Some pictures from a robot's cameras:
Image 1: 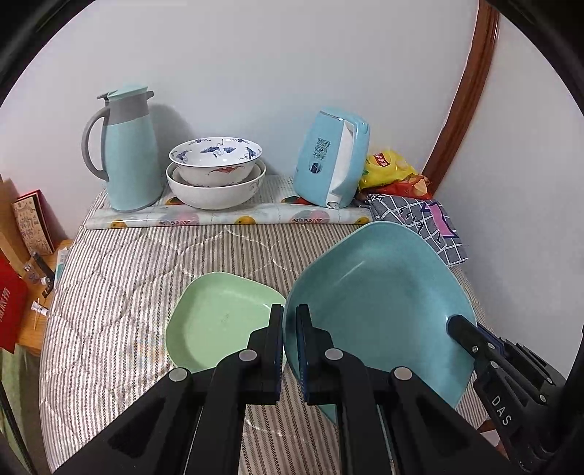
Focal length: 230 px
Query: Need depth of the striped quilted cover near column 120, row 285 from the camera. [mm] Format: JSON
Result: {"answer_mm": 270}
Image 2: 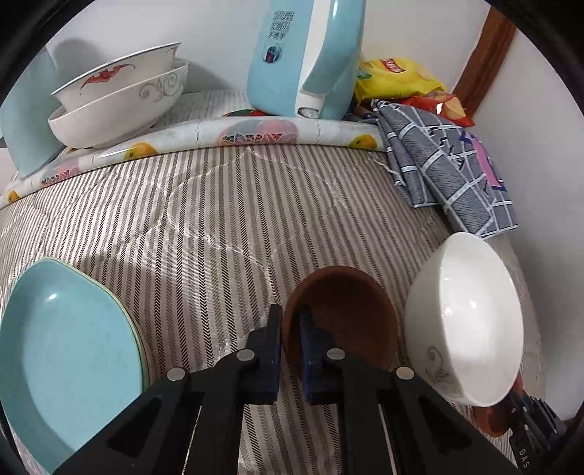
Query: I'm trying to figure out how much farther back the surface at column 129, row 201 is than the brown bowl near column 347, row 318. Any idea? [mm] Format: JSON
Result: {"answer_mm": 22}
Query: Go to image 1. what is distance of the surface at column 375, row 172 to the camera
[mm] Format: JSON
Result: {"answer_mm": 501}
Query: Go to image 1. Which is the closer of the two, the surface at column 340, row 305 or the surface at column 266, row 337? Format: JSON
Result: {"answer": "surface at column 266, row 337"}
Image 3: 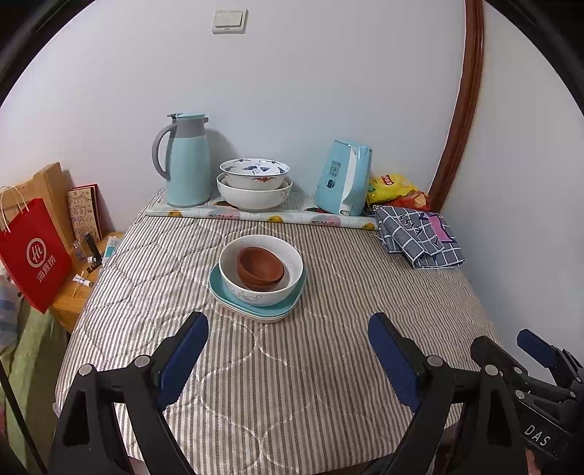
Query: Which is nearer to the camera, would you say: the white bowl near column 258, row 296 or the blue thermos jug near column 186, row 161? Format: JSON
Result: {"answer": "white bowl"}
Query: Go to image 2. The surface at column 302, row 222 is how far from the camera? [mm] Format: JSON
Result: {"answer_mm": 175}
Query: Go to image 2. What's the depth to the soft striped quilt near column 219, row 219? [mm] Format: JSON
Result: {"answer_mm": 163}
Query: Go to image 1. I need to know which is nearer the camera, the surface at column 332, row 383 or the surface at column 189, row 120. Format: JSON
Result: {"answer": "surface at column 332, row 383"}
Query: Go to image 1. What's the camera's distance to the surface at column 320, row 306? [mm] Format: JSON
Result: {"answer_mm": 137}
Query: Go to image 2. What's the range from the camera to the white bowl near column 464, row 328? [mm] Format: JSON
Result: {"answer_mm": 86}
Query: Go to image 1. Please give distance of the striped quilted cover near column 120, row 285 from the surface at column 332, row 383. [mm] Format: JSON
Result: {"answer_mm": 337}
